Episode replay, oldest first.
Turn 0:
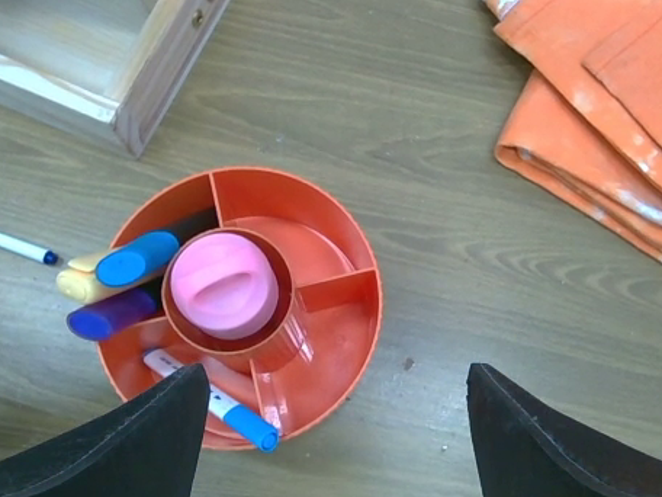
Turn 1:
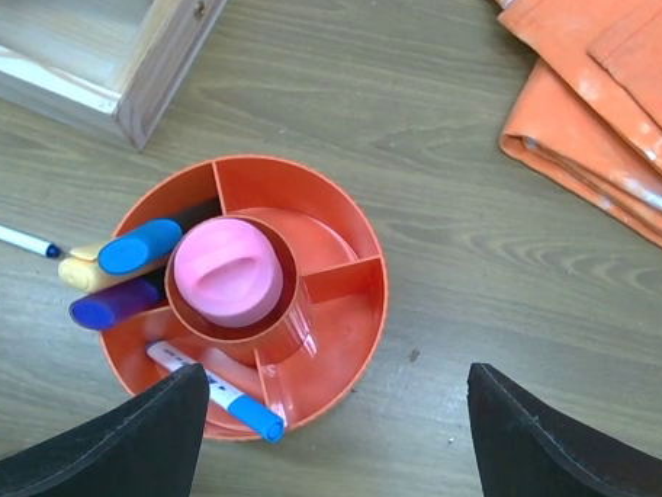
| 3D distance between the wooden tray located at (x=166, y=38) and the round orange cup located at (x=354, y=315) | 224 millimeters |
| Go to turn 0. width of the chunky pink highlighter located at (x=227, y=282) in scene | 47 millimeters |
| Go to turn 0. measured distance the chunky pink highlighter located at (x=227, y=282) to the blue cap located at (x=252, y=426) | 78 millimeters |
